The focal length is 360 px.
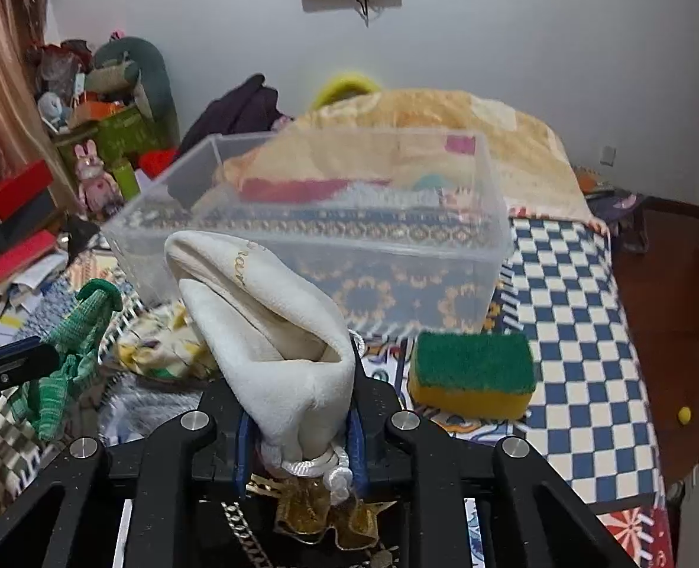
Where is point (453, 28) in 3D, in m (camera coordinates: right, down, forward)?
(0.470, -1.024, 1.190)

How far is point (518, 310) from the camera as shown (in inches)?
9.06

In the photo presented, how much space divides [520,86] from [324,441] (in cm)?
167.9

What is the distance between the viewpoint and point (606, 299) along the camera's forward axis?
223 mm

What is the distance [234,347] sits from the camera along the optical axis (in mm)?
91

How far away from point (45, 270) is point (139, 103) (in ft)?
3.73

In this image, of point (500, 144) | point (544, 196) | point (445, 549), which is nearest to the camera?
point (445, 549)

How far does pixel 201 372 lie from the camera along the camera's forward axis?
0.17m

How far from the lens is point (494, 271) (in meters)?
0.17

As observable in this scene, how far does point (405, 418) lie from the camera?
83mm

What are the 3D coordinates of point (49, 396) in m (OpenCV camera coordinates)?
(-0.163, 0.067, 0.145)

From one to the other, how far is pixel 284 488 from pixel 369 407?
0.07 m

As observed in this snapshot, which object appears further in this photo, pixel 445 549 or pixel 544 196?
pixel 544 196

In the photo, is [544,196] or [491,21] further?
[491,21]

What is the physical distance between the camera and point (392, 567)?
109 mm

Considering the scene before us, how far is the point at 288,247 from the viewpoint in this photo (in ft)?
0.61

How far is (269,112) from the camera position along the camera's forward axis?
923 mm

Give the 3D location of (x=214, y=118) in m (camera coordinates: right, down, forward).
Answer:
(-0.357, -0.452, 0.877)

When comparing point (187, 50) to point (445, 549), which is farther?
point (187, 50)

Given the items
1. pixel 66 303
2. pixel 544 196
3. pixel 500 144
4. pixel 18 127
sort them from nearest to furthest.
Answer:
pixel 66 303, pixel 544 196, pixel 500 144, pixel 18 127

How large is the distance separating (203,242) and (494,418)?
164 mm

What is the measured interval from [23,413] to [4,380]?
2.6cm

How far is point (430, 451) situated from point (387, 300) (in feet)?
0.44
